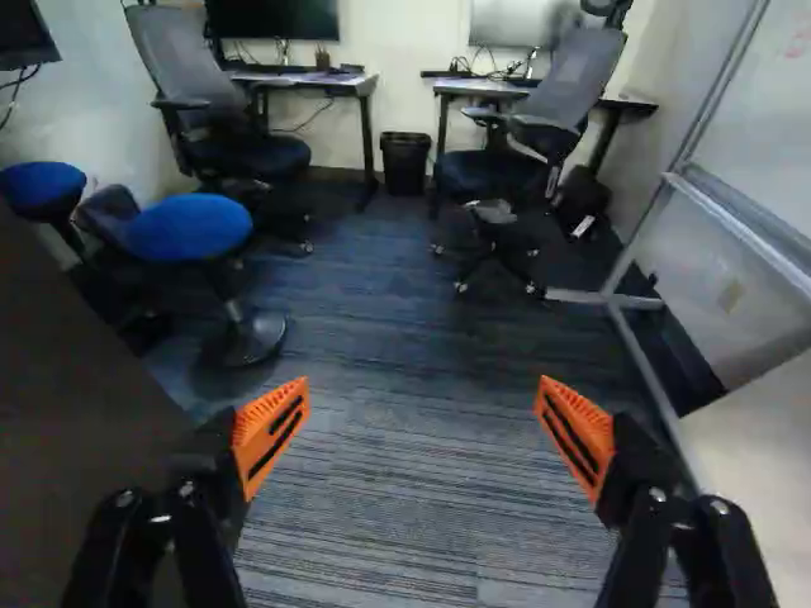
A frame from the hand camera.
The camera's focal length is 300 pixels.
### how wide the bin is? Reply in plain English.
I'd say 0.31 m.

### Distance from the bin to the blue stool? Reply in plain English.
Approximately 1.77 m.

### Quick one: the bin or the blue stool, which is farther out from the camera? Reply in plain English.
The bin is further.

